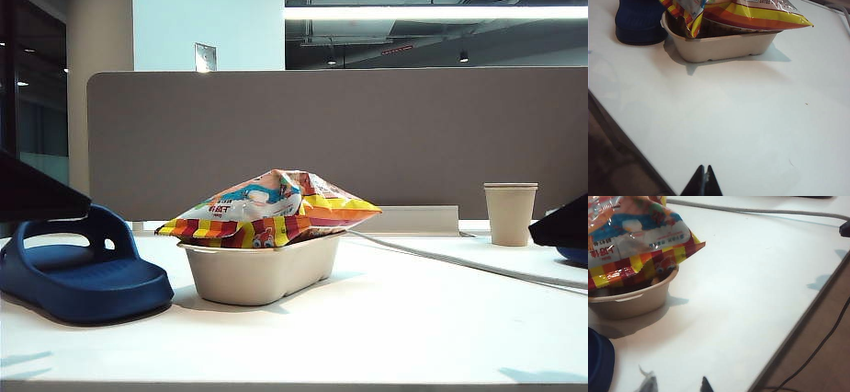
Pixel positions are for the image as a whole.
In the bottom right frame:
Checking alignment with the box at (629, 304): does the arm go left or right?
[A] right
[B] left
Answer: [B]
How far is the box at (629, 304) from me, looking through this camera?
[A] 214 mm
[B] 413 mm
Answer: [A]
